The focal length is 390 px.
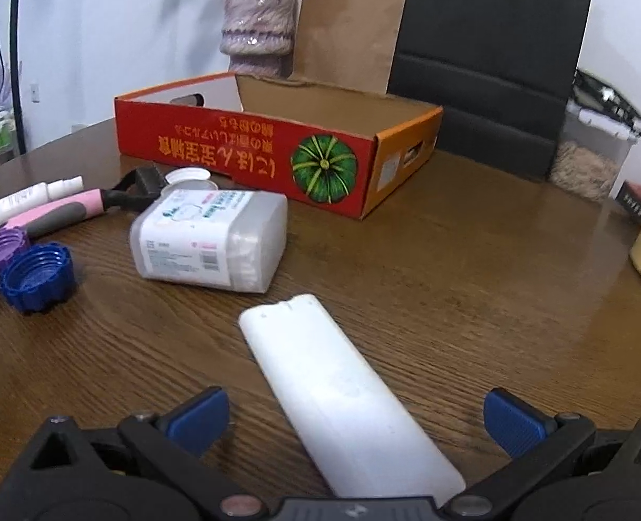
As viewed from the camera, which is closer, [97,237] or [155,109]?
[97,237]

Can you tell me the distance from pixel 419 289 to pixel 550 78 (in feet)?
1.276

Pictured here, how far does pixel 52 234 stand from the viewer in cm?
27.0

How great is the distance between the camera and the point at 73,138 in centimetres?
49.5

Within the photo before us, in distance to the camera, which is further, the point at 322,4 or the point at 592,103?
the point at 322,4

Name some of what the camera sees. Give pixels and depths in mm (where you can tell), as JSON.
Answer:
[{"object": "clear plastic container", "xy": [210, 244]}, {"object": "food container", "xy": [594, 149], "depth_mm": 430}, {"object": "open red cardboard box", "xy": [273, 154], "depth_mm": 320}, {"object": "blue cap", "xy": [38, 276]}]

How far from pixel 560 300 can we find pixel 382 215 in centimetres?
16.2

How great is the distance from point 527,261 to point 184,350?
26.7 cm

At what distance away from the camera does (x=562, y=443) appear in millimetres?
65

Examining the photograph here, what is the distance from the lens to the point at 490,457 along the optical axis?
0.147 m

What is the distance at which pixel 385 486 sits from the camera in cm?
11.2

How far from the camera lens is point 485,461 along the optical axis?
14.5 cm

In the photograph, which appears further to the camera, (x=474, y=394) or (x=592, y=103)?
(x=592, y=103)

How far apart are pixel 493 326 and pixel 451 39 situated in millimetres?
429

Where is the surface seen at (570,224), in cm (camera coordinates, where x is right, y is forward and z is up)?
(27.8, 37.4, 4.6)

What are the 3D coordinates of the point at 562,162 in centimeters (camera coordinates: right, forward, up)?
(33.4, 46.4, 14.7)

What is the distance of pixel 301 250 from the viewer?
27.2 cm

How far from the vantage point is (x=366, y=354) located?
0.647ft
